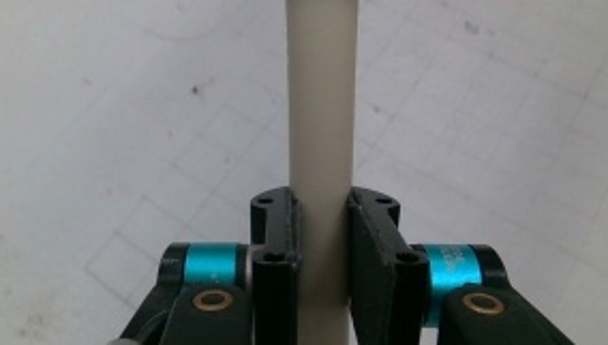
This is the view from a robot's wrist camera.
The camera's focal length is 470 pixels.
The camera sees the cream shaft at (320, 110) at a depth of 9 cm.
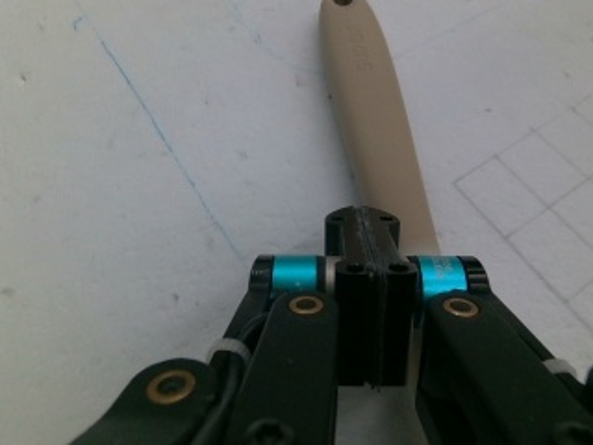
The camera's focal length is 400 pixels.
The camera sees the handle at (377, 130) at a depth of 12 cm.
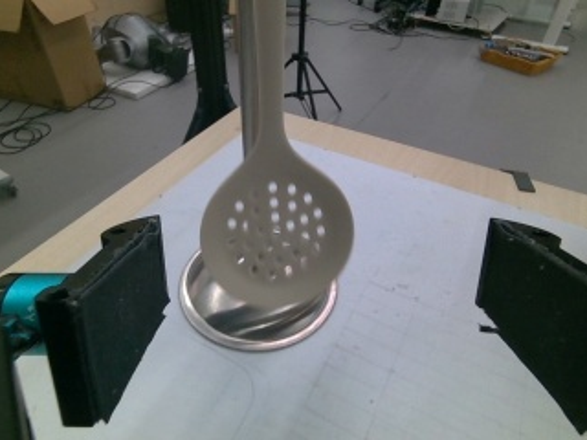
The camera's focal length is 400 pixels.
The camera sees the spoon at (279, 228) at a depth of 27 cm.
